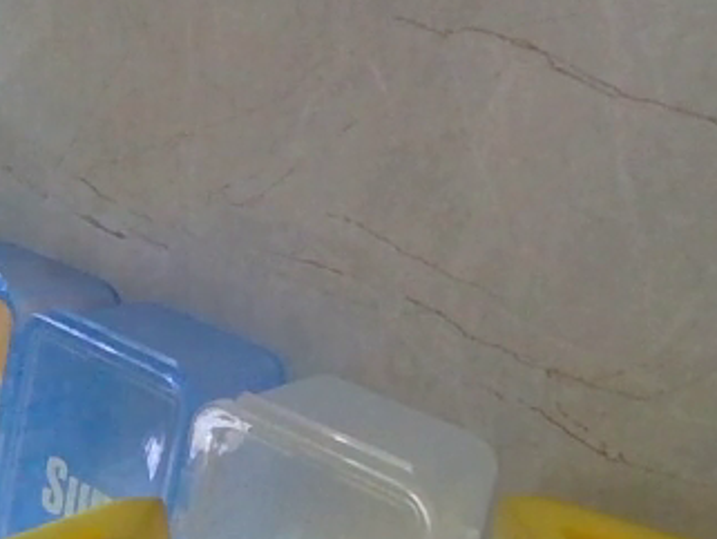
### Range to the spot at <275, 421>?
9.0 centimeters.

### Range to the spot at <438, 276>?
10.4 centimeters.

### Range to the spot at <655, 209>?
9.3 centimeters.

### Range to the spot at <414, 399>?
10.7 centimeters.

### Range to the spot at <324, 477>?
8.7 centimeters.

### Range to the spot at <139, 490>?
9.8 centimeters.

